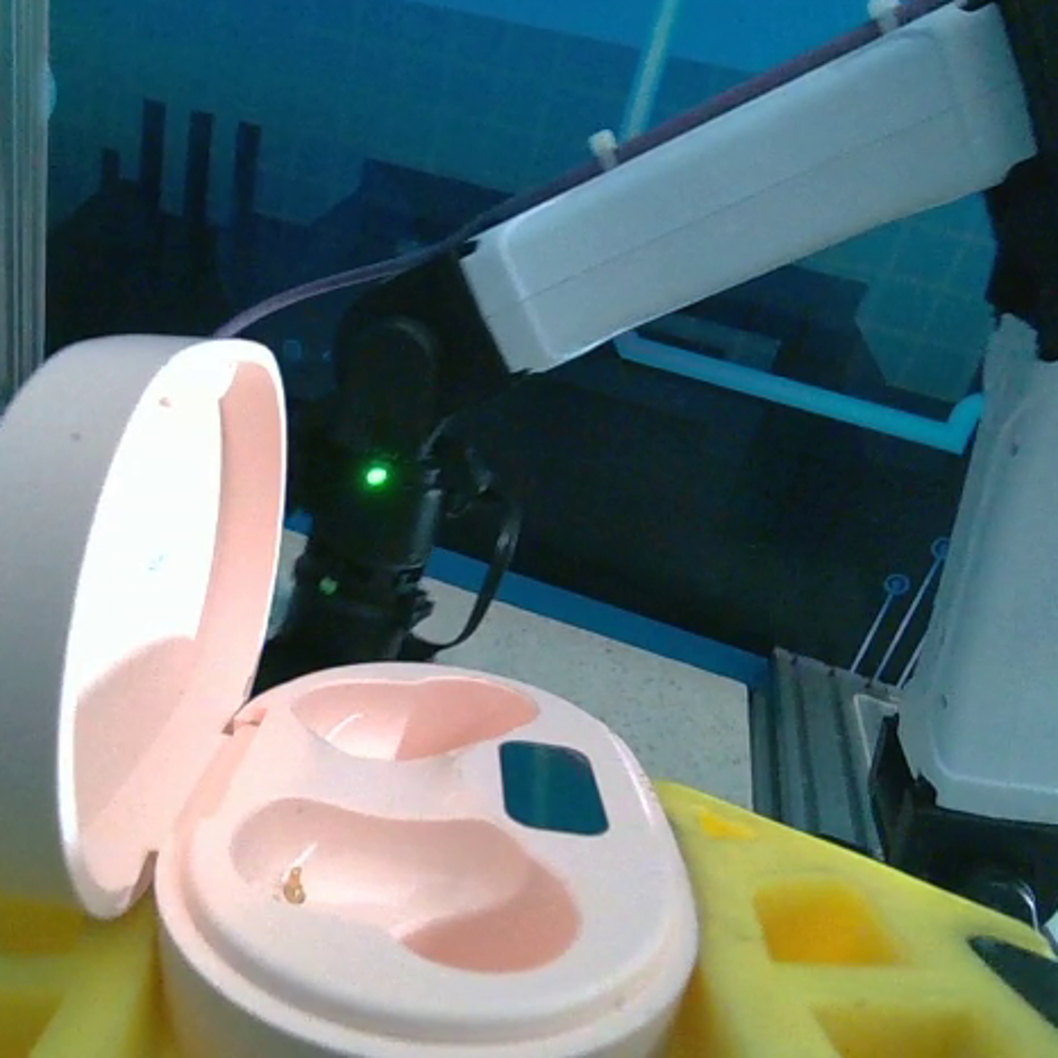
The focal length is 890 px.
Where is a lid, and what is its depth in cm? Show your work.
Position in the image: (98, 443)
Endpoints: (29, 892), (175, 339)
Span in pixels = √((175 − 29)² + (892 − 339)²) = 572 px
True span ≈ 4.2 cm
Depth = focal length × true span ÷ span in pixels = 890 × 4.2 ÷ 572 = 6.5 cm
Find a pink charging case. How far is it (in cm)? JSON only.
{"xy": [371, 870], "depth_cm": 7.5}
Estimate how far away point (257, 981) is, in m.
0.061
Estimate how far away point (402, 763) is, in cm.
8.4
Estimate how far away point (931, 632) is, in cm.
37.2
